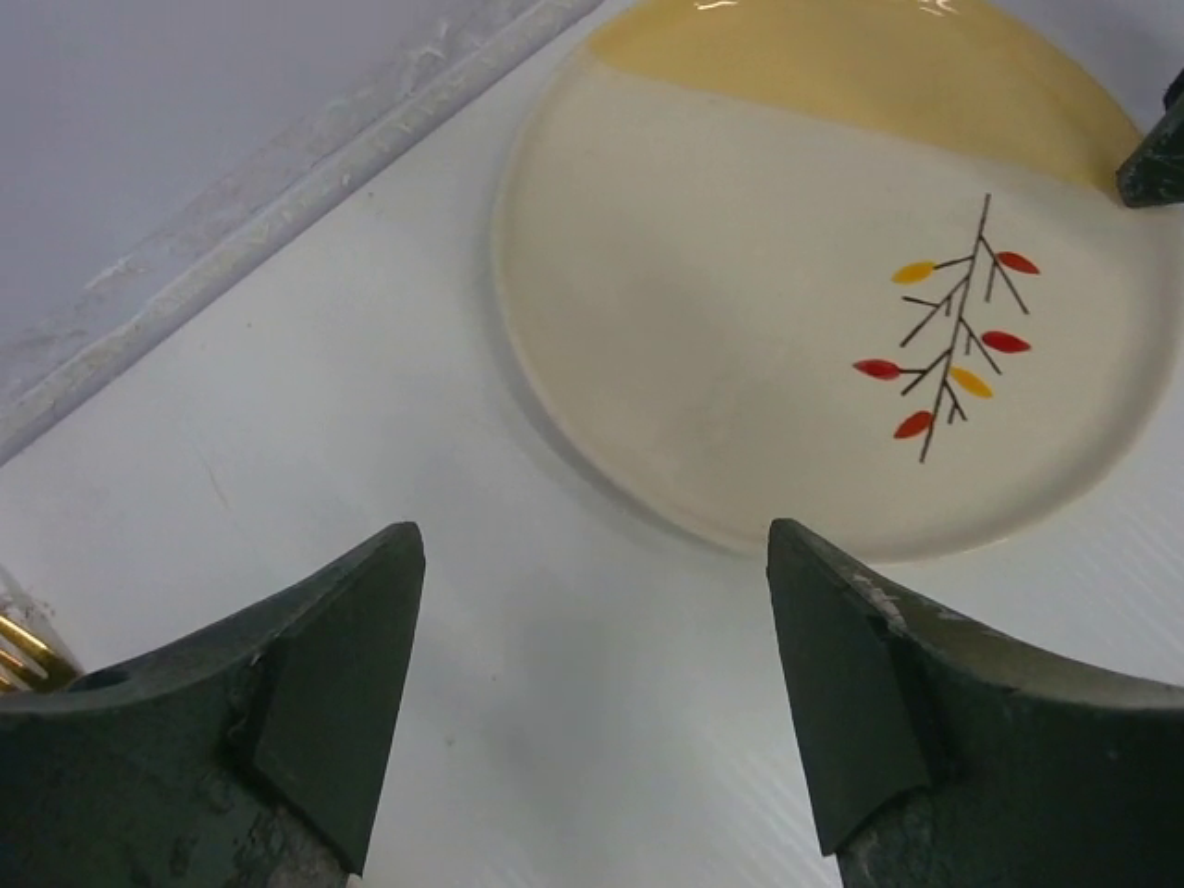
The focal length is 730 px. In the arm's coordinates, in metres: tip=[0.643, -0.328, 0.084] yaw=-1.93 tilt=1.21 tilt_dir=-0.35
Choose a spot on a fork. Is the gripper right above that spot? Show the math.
Fork: at (30, 665)
Spot straight below the gripper: (581, 589)
Error right in the image ≈ -0.144 m
Error up in the image ≈ -0.017 m
Image right, in the arm's axes = (cos(yaw), sin(yaw)) = (cos(-1.93), sin(-1.93)) = (-0.352, -0.936)
Image up, in the arm's axes = (-sin(yaw), cos(yaw)) = (0.936, -0.352)
Move = error right * image right + error up * image up = -0.144 * (-0.352, -0.936) + (-0.017) * (0.936, -0.352) = (0.035, 0.141) m
New position = tip + move = (0.643, -0.328) + (0.035, 0.141) = (0.678, -0.187) m
Length of the move = sqrt(0.035^2 + 0.141^2) = 0.145 m
Lined up (within 0.02 m)? 0.145 >= 0.02, so no
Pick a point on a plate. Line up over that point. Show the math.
Plate: at (827, 278)
Spot straight below the gripper: (581, 589)
Error right in the image ≈ 0.074 m
Error up in the image ≈ 0.089 m
Image right, in the arm's axes = (cos(yaw), sin(yaw)) = (cos(-1.93), sin(-1.93)) = (-0.352, -0.936)
Image up, in the arm's axes = (-sin(yaw), cos(yaw)) = (0.936, -0.352)
Move = error right * image right + error up * image up = 0.074 * (-0.352, -0.936) + 0.089 * (0.936, -0.352) = (0.057, -0.101) m
New position = tip + move = (0.643, -0.328) + (0.057, -0.101) = (0.700, -0.429) m
Length of the move = sqrt(0.057^2 + (-0.101)^2) = 0.116 m
Lined up before moving (within 0.02 m)? 0.116 >= 0.02, so no
